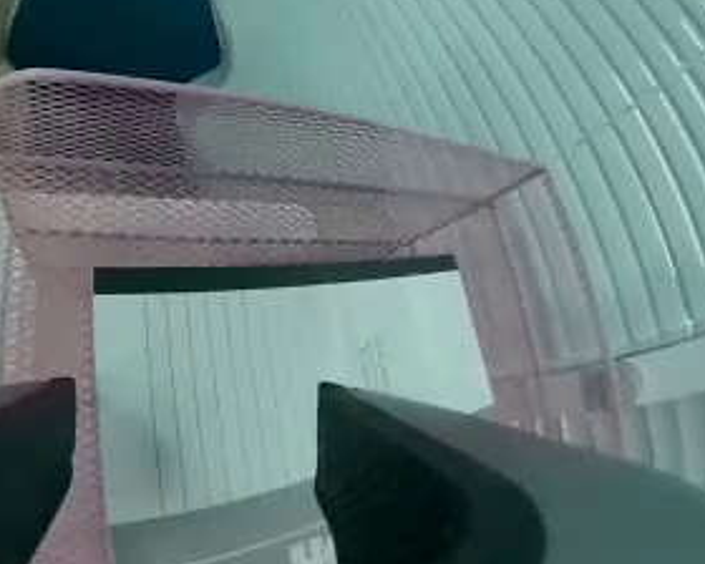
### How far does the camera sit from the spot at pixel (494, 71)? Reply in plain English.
Roughly 332 millimetres.

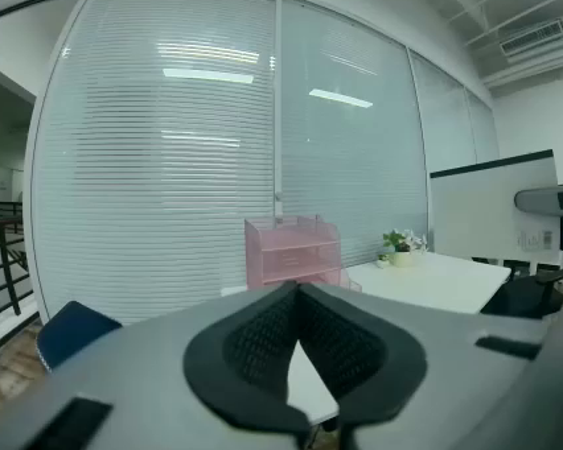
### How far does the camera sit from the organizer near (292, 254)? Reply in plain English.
Roughly 577 millimetres.

